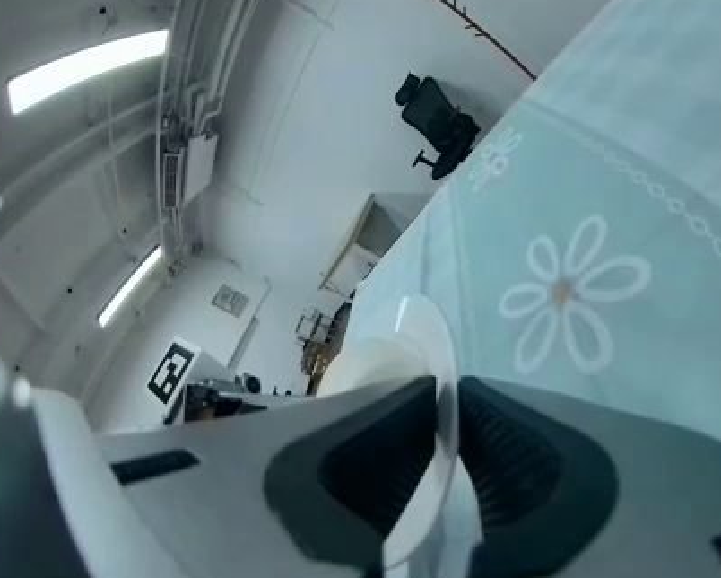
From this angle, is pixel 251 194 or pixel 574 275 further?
pixel 251 194

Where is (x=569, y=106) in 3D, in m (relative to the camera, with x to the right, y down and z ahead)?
(0.298, -0.271, 0.264)

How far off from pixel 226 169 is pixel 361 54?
2544mm

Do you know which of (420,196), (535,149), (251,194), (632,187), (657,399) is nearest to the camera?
(657,399)

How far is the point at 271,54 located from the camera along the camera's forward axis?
2383mm

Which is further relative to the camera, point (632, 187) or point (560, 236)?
point (560, 236)

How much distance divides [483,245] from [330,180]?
3.296m

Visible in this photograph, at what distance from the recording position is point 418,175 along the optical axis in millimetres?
2909

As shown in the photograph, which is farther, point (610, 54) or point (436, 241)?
point (436, 241)

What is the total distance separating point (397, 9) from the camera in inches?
67.73

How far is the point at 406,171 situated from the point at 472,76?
128.2 centimetres

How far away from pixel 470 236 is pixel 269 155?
11.903ft

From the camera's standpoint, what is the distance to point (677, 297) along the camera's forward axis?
0.318 ft

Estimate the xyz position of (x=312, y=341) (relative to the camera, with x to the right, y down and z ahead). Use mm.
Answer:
(-859, 946, 5045)

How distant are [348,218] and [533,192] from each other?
11.579 feet

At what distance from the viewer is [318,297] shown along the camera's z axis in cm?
524.6

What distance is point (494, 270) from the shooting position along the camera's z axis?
1.003 ft

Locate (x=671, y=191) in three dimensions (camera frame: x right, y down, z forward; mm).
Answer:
(231, -67, 109)

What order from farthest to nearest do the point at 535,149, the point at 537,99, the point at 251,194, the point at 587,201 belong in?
the point at 251,194 → the point at 537,99 → the point at 535,149 → the point at 587,201

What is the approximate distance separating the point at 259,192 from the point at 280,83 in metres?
1.611

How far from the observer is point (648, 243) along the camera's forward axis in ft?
0.409

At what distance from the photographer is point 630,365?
118 mm

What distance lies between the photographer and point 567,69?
11.62 inches
